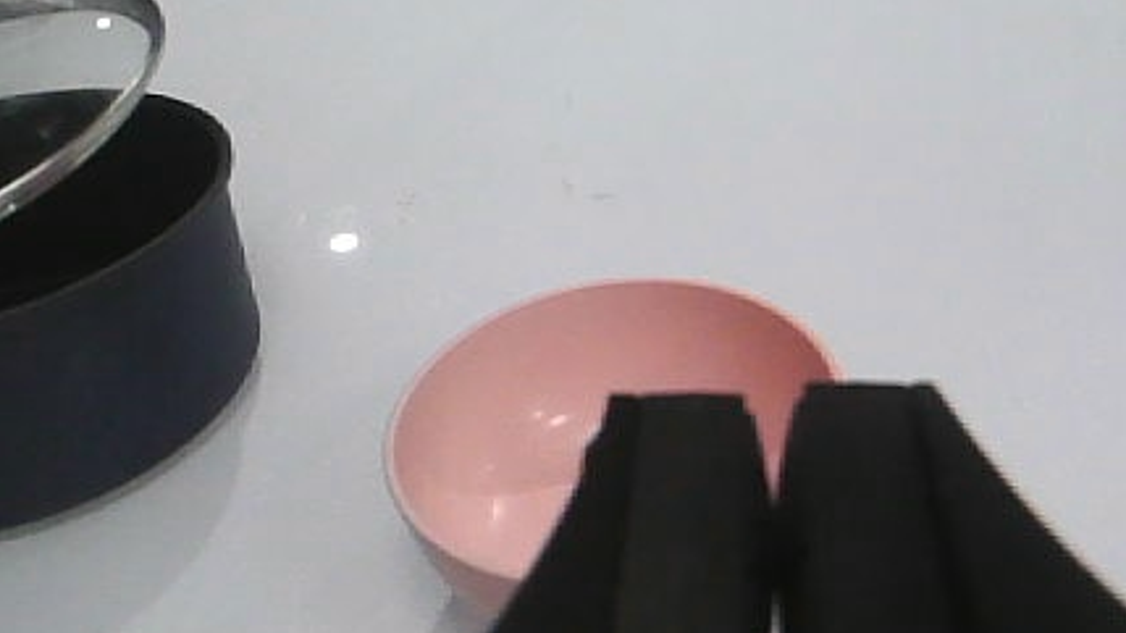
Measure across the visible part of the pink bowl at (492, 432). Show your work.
Actual size ≈ 13.1 cm
Opposite edges: (400, 508), (792, 318)
Apparent size = √((792 - 400)² + (508 - 318)²) = 436 px
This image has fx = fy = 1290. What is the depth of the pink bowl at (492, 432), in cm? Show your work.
Depth = focal length × actual size / apparent size = 1290 × 13.1 / 436 = 38.8 cm
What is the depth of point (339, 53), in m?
0.765
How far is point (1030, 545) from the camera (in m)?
0.085
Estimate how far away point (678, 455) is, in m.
0.097
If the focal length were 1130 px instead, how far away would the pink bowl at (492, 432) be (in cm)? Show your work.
Depth = focal length × actual size / apparent size = 1130 × 13.1 / 436 = 34.0 cm
